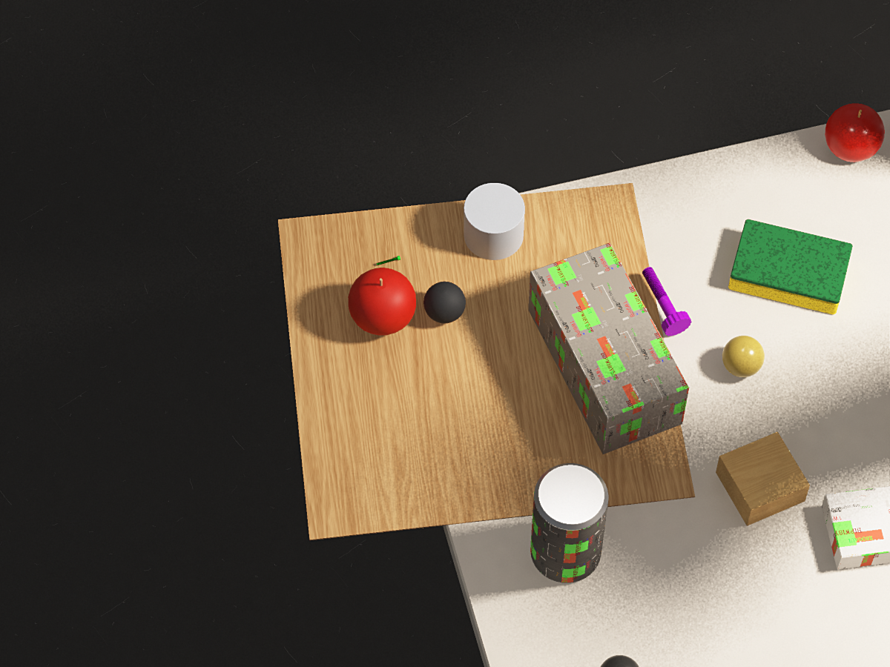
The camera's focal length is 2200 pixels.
What is the depth value of the sponge near (790, 266)? (Unit: m) about 2.18 meters
Find the depth of the cylinder near (494, 221). (Unit: m) about 2.18 meters
Estimate depth: the box near (607, 348). (Unit: m) about 2.07 meters
Work out how far the can near (568, 522) is from the camera's viewpoint. (Unit: m) about 1.93 meters
Tell which is farther away: pixel (449, 198) or pixel (573, 356). pixel (449, 198)
In three-dimensional space, how far apart are the can near (568, 522) and the sponge near (790, 266)? (Unit: m) about 0.41 meters
I'd like to know the distance between pixel (235, 321) and the cylinder near (494, 221). (Unit: m) about 1.14 meters
Find which of pixel (612, 281) and pixel (265, 10) lies farther from the camera. pixel (265, 10)
